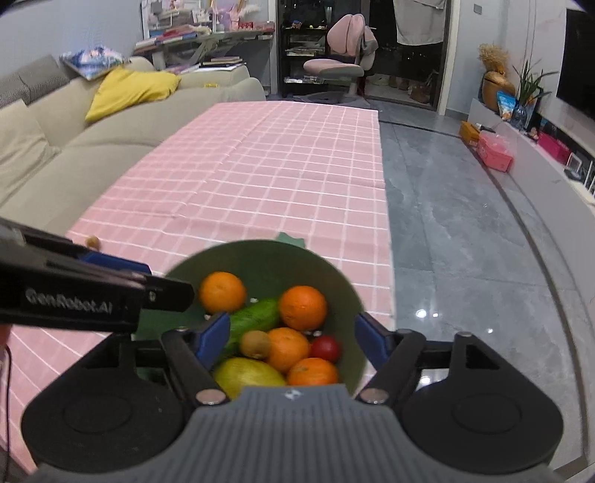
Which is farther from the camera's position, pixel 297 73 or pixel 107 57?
pixel 297 73

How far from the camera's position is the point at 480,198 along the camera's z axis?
47.17 inches

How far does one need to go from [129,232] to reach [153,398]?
17.21 inches

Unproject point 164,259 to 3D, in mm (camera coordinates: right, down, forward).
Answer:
(-182, 12, 365)

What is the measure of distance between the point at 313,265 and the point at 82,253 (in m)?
0.195

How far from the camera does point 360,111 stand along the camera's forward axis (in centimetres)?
84.5

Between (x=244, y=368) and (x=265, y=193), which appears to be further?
(x=265, y=193)

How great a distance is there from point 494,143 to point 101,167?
2.123 meters

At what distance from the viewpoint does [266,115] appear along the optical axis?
0.797 metres

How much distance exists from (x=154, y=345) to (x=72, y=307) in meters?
0.036

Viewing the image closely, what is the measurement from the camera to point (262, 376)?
0.653 feet

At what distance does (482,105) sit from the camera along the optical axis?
173.3cm

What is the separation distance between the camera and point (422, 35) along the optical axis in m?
2.185

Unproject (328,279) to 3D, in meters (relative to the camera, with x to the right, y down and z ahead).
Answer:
(0.032, 0.026, 0.253)

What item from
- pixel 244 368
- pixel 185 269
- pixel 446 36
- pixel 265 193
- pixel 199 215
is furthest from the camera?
pixel 446 36

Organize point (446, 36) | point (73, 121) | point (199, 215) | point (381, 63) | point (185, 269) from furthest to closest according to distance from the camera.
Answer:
point (381, 63) > point (446, 36) > point (73, 121) > point (199, 215) > point (185, 269)

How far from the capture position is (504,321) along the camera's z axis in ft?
2.292

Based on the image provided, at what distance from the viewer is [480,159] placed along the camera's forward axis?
154.9 centimetres

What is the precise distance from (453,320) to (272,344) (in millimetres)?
721

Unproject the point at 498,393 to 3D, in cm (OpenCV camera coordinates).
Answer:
(5.1, 3.6, 4.9)

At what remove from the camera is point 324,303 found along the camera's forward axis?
0.839 feet

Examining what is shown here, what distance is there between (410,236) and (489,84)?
179.6cm

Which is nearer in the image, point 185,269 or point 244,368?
point 244,368
